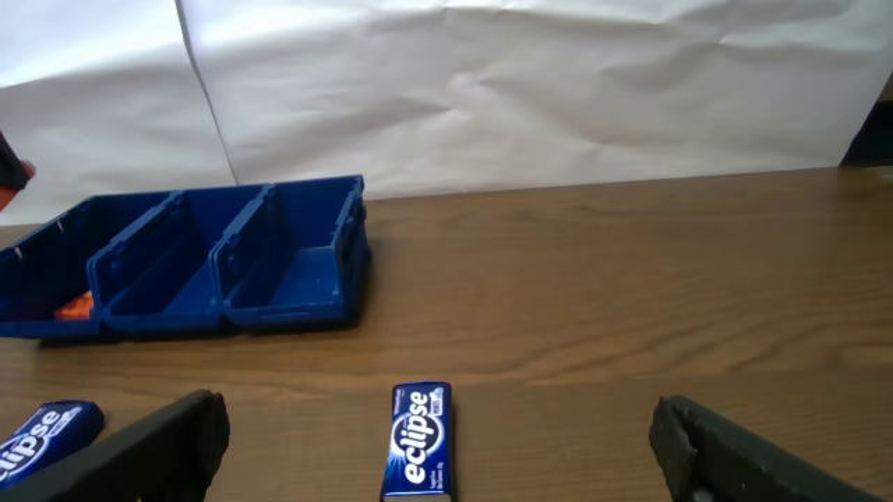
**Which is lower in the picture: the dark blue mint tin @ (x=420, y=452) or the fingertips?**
In the picture, the dark blue mint tin @ (x=420, y=452) appears lower than the fingertips.

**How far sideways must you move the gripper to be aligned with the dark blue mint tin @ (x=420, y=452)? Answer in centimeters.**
That's 1.6 centimetres left.

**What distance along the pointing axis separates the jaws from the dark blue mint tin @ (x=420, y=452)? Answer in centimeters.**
The dark blue mint tin @ (x=420, y=452): 10.1 centimetres.

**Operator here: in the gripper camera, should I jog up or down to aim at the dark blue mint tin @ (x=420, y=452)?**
The gripper should go down.

